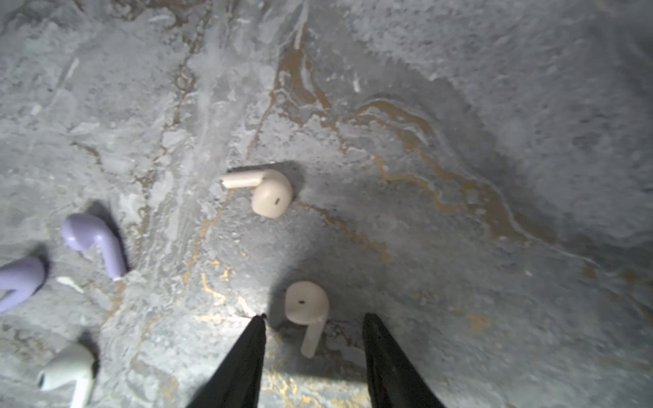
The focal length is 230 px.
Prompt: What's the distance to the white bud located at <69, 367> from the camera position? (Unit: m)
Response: 0.101 m

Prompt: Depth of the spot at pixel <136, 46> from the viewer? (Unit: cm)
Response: 10.3 cm

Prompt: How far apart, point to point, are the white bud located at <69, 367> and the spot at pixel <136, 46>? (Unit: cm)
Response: 13.8 cm

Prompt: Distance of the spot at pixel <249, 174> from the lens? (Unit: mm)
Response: 97 mm

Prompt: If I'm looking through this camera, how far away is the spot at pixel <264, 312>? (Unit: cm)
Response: 10.3 cm

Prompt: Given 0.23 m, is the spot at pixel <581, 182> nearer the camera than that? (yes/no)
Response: yes

